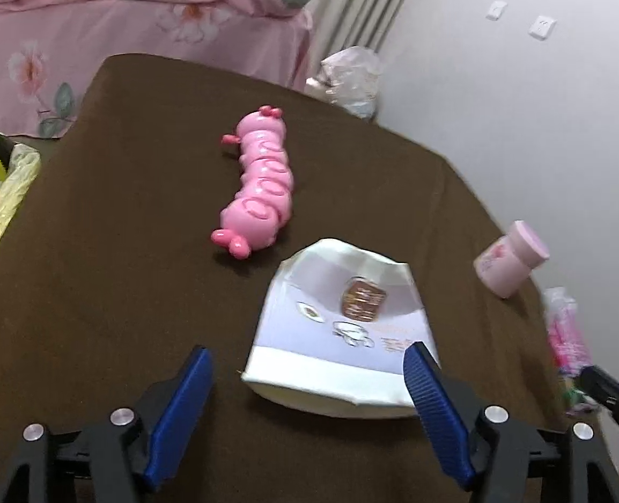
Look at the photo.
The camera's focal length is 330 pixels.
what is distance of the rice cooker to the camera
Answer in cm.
no rice cooker visible
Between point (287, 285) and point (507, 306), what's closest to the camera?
point (287, 285)
